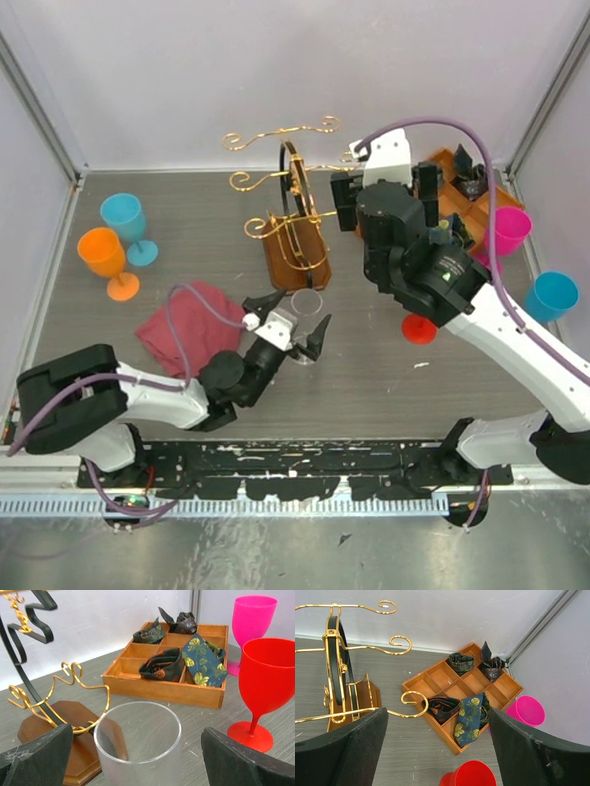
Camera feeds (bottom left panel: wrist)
[request] How much more forward travel do the fingers need to be level with the compartmented wooden tray located at (168, 690) in mm?
[reply] Approx. 239 millimeters.
[request] Looking at this frame, should the TCP go left to align with the compartmented wooden tray located at (168, 690)? Yes or no?
[reply] no
